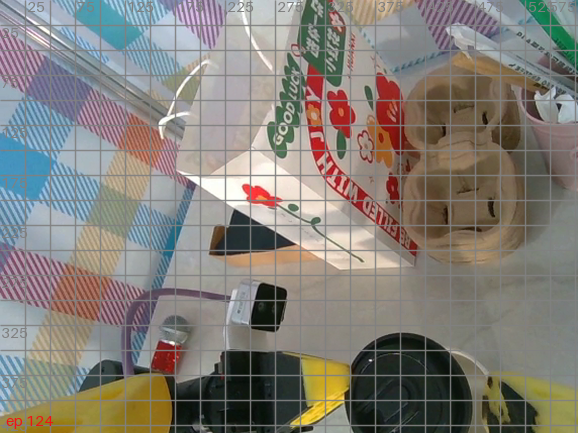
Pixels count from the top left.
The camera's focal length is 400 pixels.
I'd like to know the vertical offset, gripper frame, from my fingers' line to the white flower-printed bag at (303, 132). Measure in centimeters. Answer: 1.1 cm up in the wrist view.
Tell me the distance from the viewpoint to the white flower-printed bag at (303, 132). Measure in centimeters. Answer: About 32.3 cm.
